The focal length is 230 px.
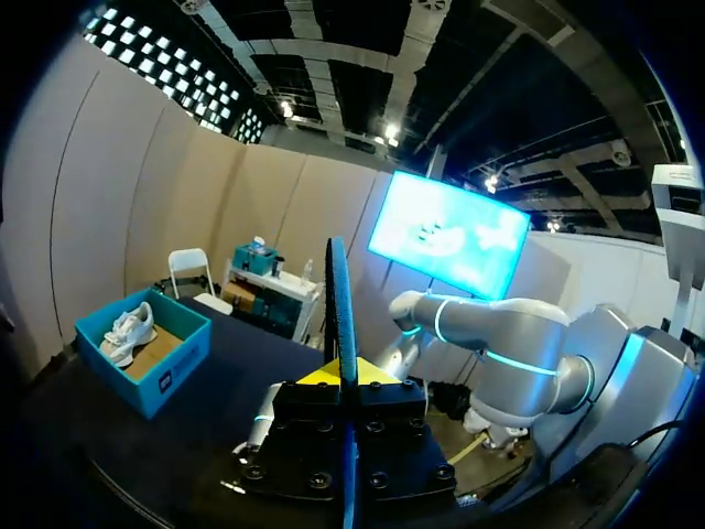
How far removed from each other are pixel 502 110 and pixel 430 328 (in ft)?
16.97

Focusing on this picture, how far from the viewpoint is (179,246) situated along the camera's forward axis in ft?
6.57

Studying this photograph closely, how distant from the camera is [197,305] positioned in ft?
2.93

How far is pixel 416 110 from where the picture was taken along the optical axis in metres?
4.52

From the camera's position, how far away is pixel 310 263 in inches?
78.63

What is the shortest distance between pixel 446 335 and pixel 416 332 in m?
0.17

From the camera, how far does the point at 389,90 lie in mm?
4268

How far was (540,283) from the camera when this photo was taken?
181.4 cm

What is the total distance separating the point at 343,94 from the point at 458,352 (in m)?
6.16

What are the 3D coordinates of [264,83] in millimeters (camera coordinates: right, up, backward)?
(-2410, 5258, -4652)

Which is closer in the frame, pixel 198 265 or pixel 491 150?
pixel 198 265

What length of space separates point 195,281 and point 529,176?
7.55m

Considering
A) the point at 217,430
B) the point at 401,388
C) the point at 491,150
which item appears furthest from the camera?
the point at 491,150

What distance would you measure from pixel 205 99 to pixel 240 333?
5.78m

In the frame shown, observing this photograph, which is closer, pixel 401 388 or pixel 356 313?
pixel 401 388

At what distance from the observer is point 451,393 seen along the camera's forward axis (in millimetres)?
1938

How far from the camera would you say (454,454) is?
4.246 feet

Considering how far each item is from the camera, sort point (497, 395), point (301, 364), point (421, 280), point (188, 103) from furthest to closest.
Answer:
point (188, 103) > point (421, 280) > point (301, 364) > point (497, 395)

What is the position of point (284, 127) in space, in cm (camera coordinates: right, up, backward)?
(-222.1, 481.8, -658.5)

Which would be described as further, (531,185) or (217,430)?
(531,185)

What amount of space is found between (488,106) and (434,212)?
161.26 inches

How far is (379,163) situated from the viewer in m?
6.84

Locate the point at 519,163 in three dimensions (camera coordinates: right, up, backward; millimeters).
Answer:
(4365, 2747, -4380)
